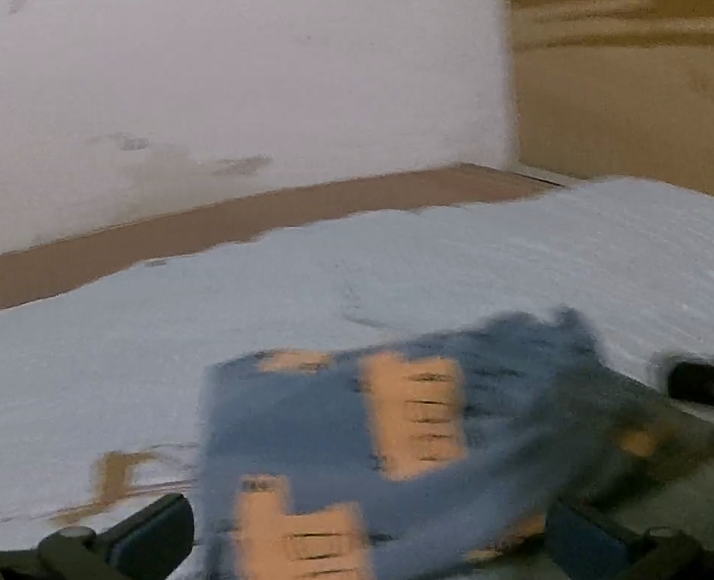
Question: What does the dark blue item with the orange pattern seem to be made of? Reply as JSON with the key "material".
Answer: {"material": "fabric"}

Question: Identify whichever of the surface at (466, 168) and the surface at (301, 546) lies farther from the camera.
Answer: surface at (466, 168)

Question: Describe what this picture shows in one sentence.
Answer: A crumpled dark blue cloth with orange patches lies on a pale blue covered surface beside a scuffed white wall, with dark gripper fingers at the bottom of the view.

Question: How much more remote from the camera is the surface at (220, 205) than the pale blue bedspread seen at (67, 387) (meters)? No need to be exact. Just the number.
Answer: 0.98

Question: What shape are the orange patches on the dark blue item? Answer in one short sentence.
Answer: They are blocky, with mostly straight edges.

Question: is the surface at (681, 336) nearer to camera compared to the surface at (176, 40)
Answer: yes

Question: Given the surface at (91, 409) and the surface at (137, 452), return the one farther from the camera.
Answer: surface at (91, 409)

